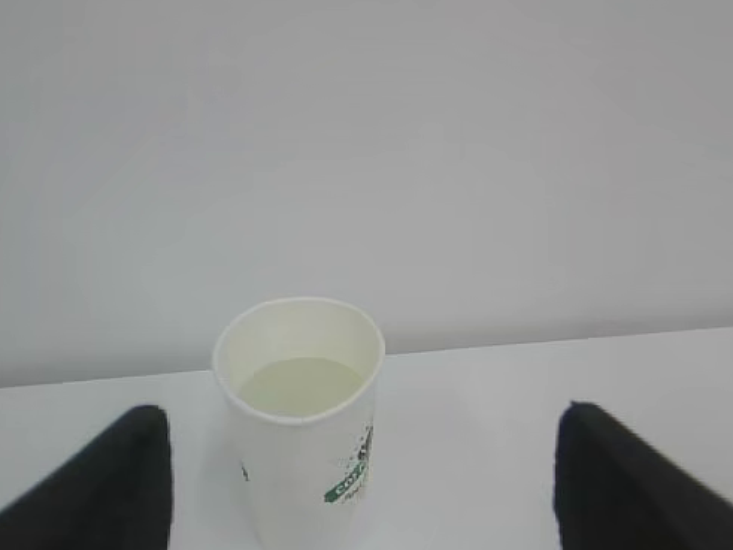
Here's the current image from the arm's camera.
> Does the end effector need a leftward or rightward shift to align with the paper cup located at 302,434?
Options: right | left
left
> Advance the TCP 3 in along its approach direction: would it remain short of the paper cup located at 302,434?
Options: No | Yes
Yes
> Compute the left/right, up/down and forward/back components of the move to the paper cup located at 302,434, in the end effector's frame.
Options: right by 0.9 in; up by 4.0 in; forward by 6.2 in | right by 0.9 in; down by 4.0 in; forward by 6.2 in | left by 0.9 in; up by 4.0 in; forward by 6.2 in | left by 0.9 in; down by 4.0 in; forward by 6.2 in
left by 0.9 in; down by 4.0 in; forward by 6.2 in
